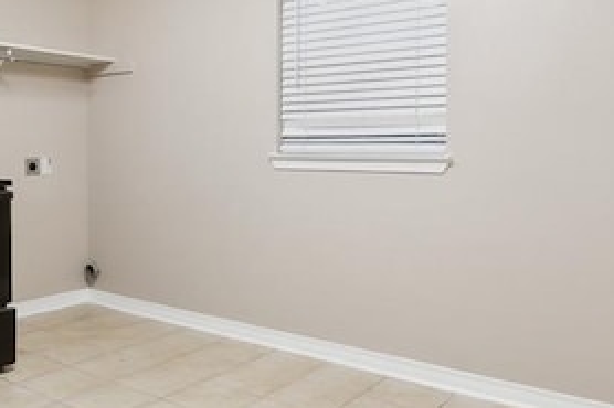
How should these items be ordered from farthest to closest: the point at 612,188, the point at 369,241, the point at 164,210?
the point at 164,210 → the point at 369,241 → the point at 612,188

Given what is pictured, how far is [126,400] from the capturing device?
2.68 metres

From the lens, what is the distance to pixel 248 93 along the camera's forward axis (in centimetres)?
350

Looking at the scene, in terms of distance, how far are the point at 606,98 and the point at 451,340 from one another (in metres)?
1.18

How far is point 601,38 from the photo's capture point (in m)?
2.69

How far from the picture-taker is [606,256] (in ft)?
9.07

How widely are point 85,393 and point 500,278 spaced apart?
182cm

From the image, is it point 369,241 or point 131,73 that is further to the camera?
point 131,73

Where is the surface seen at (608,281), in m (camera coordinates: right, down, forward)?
(1.09, 0.27, 2.77)

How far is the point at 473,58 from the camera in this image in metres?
2.92

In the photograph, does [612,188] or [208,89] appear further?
[208,89]

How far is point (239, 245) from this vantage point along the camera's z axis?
361 cm

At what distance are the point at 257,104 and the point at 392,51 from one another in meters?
0.76

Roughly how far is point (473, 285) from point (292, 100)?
4.05 ft

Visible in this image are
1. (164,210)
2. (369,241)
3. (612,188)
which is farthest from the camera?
(164,210)

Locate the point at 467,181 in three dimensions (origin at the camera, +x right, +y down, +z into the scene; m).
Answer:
(0.65, -0.11, 2.99)

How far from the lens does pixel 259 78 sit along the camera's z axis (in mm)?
3454

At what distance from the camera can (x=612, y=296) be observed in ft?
9.08

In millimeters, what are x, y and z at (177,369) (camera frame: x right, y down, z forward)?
(-633, 786, 3097)

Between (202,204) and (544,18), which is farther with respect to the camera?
(202,204)

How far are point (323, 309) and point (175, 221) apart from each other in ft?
3.43

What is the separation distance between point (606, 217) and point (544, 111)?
1.50ft

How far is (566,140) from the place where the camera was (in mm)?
2786
